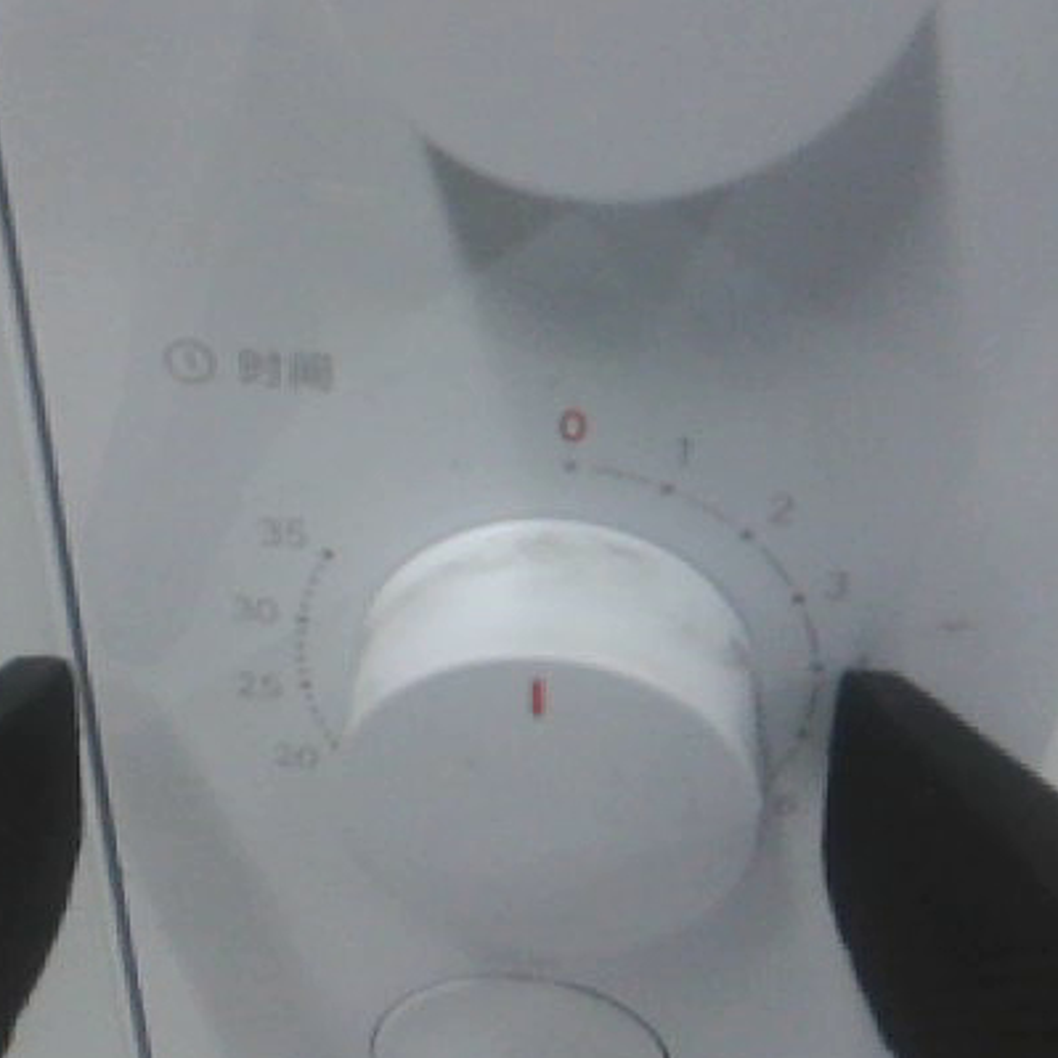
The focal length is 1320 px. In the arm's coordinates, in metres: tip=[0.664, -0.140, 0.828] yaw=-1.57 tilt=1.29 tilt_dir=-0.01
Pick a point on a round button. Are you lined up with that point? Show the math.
Round button: pixel (523, 1048)
Where the gripper would land if lowered vertically: (473, 759)
Gap right in the picture ~ 0.009 m
Gap up in the picture ~ 0.001 m
Picture right, in the arm's axes = (cos(yaw), sin(yaw)) = (cos(-1.57), sin(-1.57)) = (0.001, -1.000)
Picture up, in the arm's axes = (-sin(yaw), cos(yaw)) = (1.000, 0.001)
Move = gap right * picture right + gap up * picture up = 0.009 * (0.001, -1.000) + 0.001 * (1.000, 0.001) = (0.001, -0.009) m
New position = tip + move = (0.664, -0.140) + (0.001, -0.009) = (0.665, -0.149) m
Distance to move = sqrt(0.001**2 + (-0.009)**2) = 0.009 m
Lined up (within 0.02 m)? 0.009 < 0.02, so yes
